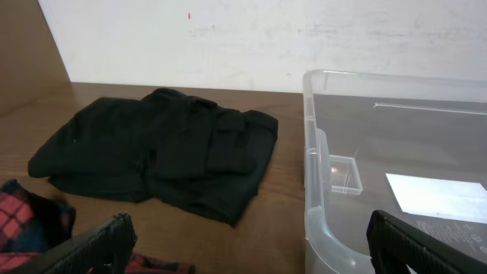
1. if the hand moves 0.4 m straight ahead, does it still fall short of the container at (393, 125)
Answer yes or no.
No
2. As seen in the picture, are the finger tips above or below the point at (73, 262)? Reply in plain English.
The finger tips appear above the point at (73, 262) in the picture.
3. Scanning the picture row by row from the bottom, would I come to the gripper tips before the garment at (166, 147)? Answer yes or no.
Yes.
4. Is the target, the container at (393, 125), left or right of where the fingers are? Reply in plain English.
Aligning the TCP with the container at (393, 125) requires a shift to the right.
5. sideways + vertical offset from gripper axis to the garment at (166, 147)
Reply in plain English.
In the gripper's own frame, pointing the fingers straight at the garment at (166, 147) calls for a shift of 9.9 cm left and 7.5 cm down.
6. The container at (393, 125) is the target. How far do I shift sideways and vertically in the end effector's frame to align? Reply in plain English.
In the gripper frame, pointing the fingers straight at the container at (393, 125) calls for a shift of 20.3 cm right and 6.1 cm down.
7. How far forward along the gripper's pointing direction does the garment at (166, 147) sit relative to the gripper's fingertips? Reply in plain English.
Along the tool axis, the garment at (166, 147) sits beyond the tool tip by 20.2 cm.
